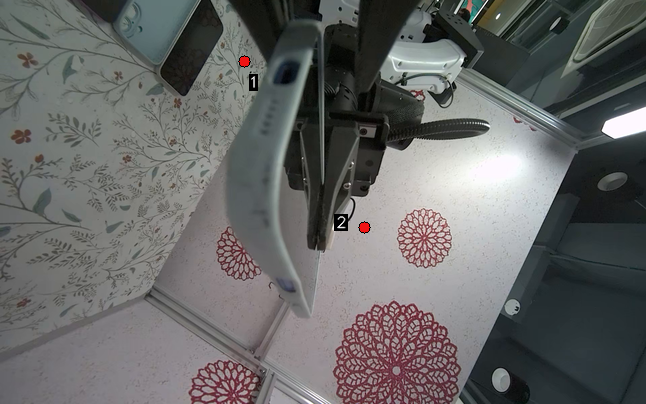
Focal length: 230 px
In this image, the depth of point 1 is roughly 20.7 in.
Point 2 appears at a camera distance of 27.6 in.
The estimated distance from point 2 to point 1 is 20.5 in.
